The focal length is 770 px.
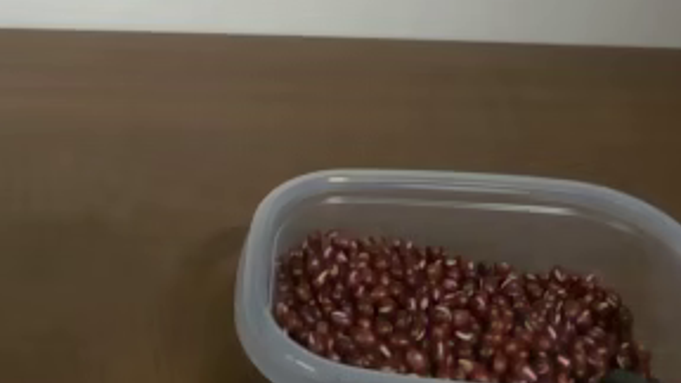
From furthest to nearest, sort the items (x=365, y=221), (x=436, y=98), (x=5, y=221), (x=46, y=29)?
(x=46, y=29), (x=436, y=98), (x=5, y=221), (x=365, y=221)

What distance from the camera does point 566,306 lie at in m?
0.310

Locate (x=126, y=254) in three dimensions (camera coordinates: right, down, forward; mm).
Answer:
(-108, 32, 380)

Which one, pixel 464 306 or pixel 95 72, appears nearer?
pixel 464 306

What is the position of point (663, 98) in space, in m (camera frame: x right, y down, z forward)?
(0.219, -0.066, 0.564)

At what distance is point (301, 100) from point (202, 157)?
97 mm

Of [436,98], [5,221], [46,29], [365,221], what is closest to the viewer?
[365,221]

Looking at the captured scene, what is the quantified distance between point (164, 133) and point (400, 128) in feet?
0.500

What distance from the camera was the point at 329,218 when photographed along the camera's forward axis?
318 millimetres

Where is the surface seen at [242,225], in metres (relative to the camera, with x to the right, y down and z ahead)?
(-0.053, 0.018, 0.409)

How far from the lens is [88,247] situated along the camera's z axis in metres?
0.383

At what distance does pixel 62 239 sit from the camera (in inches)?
15.21

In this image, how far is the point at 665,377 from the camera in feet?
0.948

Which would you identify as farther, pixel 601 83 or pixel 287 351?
pixel 601 83

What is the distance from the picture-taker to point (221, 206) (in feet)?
1.383

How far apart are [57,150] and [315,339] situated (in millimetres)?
261

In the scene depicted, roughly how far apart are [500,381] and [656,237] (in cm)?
8.6

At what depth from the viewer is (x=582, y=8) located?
619 millimetres

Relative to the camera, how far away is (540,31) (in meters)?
0.630

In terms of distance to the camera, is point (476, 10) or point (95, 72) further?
point (476, 10)

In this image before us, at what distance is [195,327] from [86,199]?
4.65 inches

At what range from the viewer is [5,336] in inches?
12.89
